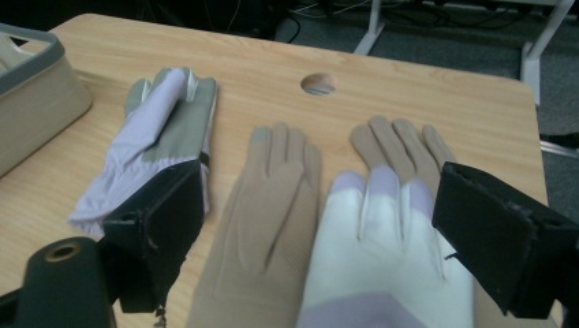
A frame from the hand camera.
Depth estimate for the grey plastic bin seen at (34, 103), please.
A. 64.8 cm B. 129.3 cm C. 16.3 cm D. 32.5 cm
D.
Please estimate how far the tan glove seen at (273, 192) lies from the grey plastic bin seen at (34, 103).
A. 101.1 cm B. 188.6 cm C. 29.0 cm D. 54.2 cm
C.
What's the distance from my viewpoint to the spot at pixel (224, 129)?
A. 53.4 cm B. 34.9 cm
B.
camera-to-tan glove seen at (273, 192) minus camera-to-spot at pixel (351, 295)?
A. 14.9 cm B. 8.0 cm
B.
How far from the camera would you say the spot at pixel (439, 47) is?
A. 258.8 cm B. 439.3 cm C. 152.4 cm
C.
The spot at pixel (518, 148) is how far from the spot at pixel (351, 295)?
A. 24.9 cm B. 47.1 cm
A.
Find the distance between the spot at pixel (473, 161) and the camera.
A. 29.3 cm B. 16.1 cm
A.
